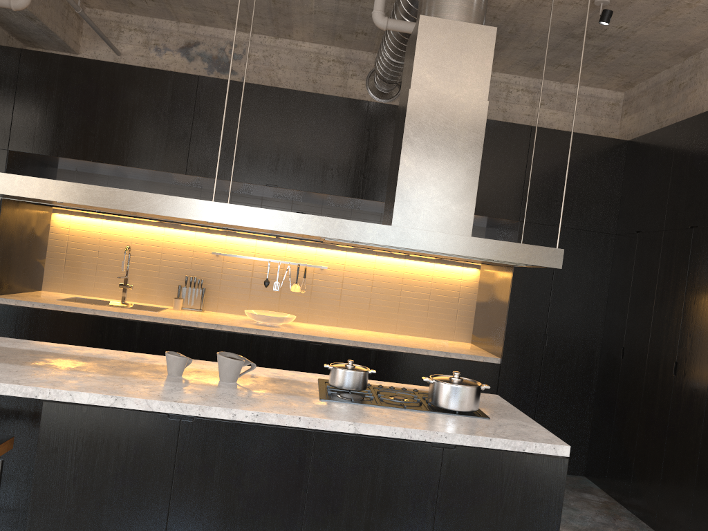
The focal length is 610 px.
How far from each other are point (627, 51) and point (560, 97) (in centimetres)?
106

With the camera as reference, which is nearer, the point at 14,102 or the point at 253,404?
the point at 253,404

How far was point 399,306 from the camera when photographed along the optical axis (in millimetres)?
6339

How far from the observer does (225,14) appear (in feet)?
19.1

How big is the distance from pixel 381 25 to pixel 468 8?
128cm

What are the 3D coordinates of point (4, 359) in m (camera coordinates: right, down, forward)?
(-1.63, 0.44, 2.85)

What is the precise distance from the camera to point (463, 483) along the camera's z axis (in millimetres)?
2568

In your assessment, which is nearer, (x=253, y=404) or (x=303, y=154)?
(x=253, y=404)

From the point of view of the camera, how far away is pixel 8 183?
8.62ft

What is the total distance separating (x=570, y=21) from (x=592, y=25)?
0.65ft

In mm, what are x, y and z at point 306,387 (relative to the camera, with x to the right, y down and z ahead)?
(-239, 617, 3100)

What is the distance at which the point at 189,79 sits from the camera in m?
5.17

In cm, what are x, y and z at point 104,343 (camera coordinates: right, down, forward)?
(-209, 66, 513)

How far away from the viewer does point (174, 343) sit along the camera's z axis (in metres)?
5.18

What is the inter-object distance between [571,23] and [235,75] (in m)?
3.21

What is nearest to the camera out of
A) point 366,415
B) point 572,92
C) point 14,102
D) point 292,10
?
point 366,415

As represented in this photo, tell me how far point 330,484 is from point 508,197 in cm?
354

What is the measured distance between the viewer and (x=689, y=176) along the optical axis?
177 inches

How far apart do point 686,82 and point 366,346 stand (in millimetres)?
3648

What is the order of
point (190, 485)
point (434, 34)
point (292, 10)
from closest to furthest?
point (190, 485) < point (434, 34) < point (292, 10)

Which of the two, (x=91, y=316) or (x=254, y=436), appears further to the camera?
(x=91, y=316)

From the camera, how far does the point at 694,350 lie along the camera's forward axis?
4180 millimetres

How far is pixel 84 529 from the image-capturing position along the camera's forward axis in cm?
245
